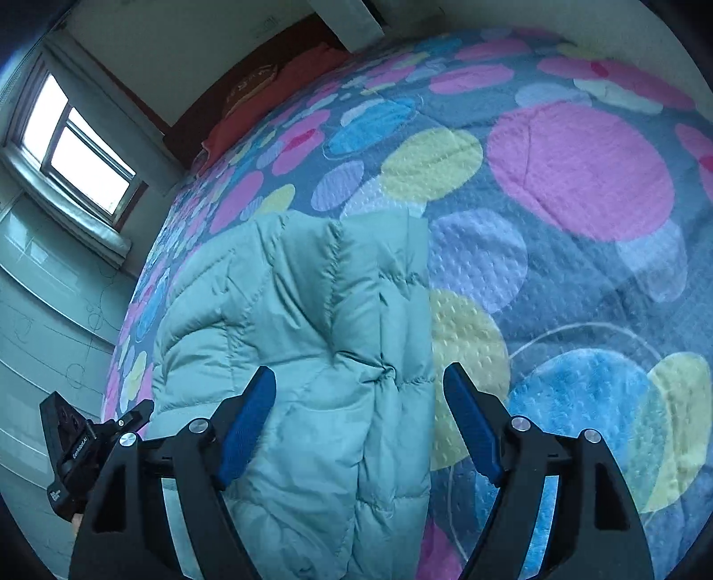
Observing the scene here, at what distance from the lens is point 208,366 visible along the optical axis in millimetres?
144

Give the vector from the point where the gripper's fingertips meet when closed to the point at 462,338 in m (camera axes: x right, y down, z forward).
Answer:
(0.055, -0.015, 0.014)

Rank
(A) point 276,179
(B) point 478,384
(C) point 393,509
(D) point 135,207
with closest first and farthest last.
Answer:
(C) point 393,509
(B) point 478,384
(A) point 276,179
(D) point 135,207

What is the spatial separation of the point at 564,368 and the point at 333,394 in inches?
4.61

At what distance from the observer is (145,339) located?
0.43m

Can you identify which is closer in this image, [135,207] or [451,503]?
[451,503]

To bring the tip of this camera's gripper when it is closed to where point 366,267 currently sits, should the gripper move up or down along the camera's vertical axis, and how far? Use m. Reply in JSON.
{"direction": "up", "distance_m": 0.055}

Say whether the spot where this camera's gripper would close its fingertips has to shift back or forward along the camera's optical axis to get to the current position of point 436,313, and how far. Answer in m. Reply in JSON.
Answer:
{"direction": "forward", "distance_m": 0.028}

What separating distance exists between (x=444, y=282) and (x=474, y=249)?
3.0 cm

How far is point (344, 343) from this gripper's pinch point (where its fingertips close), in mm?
21

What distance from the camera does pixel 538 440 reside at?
6.0 centimetres

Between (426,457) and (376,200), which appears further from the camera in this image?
(376,200)

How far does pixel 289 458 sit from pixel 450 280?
13.1 cm

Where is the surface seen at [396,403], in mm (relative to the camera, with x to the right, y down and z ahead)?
(17, 51, 127)

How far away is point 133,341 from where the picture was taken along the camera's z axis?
0.48 meters

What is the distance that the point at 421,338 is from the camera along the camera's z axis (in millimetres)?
145

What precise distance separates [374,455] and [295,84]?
4.571 feet

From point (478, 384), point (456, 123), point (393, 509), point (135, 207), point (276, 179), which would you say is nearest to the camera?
point (393, 509)

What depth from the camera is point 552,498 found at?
0.255 ft

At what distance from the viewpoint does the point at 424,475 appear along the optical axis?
0.11 metres

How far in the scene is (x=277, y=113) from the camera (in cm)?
85.6

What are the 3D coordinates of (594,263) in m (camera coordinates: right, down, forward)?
(0.132, -0.021, 0.112)

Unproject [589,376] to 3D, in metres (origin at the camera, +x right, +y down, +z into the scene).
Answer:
(0.112, 0.038, 0.095)

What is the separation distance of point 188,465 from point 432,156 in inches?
10.55

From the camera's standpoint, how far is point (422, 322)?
150 mm

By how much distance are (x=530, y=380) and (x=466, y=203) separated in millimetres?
128

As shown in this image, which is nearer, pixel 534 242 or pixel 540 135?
pixel 534 242
